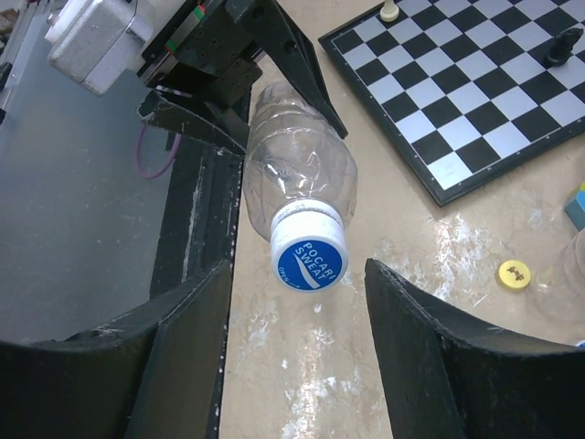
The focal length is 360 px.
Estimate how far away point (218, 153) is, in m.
0.52
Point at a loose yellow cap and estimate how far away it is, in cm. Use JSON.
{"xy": [515, 275], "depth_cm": 35.5}
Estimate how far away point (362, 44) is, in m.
0.50
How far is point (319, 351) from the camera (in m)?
0.39
